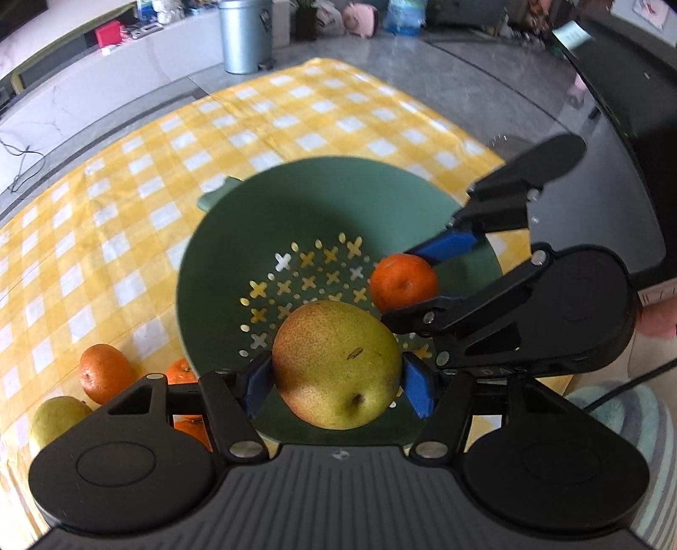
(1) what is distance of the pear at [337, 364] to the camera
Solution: 4.7 inches from the camera.
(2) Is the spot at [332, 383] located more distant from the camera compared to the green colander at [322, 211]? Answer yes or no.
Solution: no
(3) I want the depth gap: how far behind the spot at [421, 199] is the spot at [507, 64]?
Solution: Roughly 62.4 inches.
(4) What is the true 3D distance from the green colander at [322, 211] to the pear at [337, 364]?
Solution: Estimated: 6.3 inches.
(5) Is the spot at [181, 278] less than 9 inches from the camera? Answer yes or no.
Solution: yes
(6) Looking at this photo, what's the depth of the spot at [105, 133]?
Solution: Close to 38.5 inches.
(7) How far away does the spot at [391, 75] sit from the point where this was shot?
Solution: 51.9 inches, roughly.
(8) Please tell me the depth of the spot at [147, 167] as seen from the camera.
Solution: Estimated at 12.4 inches.
